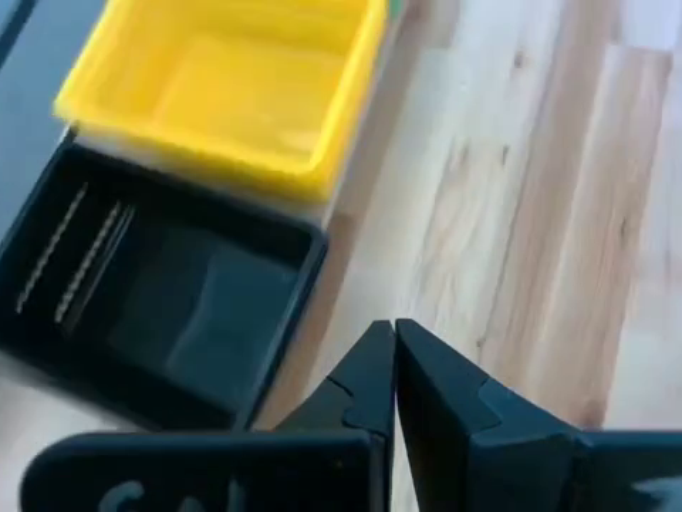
Q1. Let me know the depth of point (91, 73). I need it in inches.
A1. 9.6 inches.

Q2. Which one is less deep in the scene, point (381, 196) or point (327, 128)?
A2. Point (327, 128).

Q3. Can you tell me whether point (668, 414) or point (587, 121) is closer to the camera?
A3. Point (668, 414).

Q4. How far is point (587, 121) located from point (327, 128), in inches?
A4. 8.2 inches.

Q5. Tell me the distance from the camera to point (172, 290). I need it in inches.
A5. 11.0 inches.

Q6. From where this photo was taken, how far away is point (570, 171), in inches?
A6. 12.2 inches.

